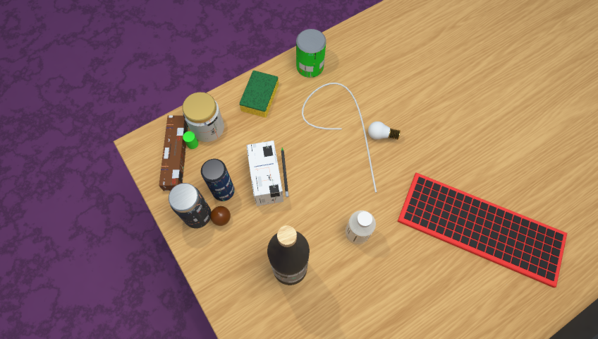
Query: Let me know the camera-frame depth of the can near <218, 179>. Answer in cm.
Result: 85.3 centimetres
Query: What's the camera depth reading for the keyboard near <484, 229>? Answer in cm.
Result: 93.2 centimetres
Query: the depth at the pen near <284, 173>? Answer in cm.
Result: 99.3 centimetres
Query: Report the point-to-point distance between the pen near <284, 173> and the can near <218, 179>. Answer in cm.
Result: 19.3 centimetres
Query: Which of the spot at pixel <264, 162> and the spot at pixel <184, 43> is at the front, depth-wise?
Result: the spot at pixel <264, 162>
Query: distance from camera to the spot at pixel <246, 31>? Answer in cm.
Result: 209.8 centimetres
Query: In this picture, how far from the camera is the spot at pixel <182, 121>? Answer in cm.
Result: 101.3 centimetres
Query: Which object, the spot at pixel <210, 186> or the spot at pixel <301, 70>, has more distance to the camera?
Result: the spot at pixel <301, 70>
